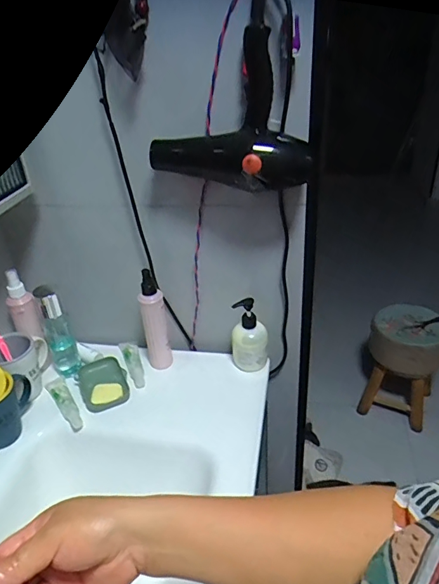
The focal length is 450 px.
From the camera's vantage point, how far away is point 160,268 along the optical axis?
0.87 meters

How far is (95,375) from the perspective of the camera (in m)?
0.85

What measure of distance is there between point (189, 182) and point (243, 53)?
0.21 meters

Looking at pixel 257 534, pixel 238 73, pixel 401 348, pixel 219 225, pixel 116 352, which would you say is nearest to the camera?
pixel 257 534

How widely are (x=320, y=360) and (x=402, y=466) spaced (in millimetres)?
601

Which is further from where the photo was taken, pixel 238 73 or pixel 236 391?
pixel 236 391

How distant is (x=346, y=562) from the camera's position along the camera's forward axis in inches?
13.09

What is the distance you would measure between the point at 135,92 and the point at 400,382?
1.70 m

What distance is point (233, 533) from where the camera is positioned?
346 mm

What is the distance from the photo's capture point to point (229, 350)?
91.3 cm

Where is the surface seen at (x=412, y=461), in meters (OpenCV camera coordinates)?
(0.876, 0.772, 2.033)

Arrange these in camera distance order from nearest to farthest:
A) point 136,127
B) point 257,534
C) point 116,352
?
point 257,534 < point 136,127 < point 116,352

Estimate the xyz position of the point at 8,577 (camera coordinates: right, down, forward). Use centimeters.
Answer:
(-14.8, 20.0, 31.3)

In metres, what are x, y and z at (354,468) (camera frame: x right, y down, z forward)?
(0.624, 0.814, 2.058)

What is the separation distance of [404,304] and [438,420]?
562 mm

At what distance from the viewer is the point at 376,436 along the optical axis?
205.3 cm

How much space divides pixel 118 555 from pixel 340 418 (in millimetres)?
1897

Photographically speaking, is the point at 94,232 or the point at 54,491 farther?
the point at 94,232

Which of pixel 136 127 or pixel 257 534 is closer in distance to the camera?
pixel 257 534

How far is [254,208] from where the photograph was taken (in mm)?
752

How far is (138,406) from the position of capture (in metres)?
0.80

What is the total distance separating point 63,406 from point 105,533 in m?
0.51

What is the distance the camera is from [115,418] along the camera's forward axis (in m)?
0.78
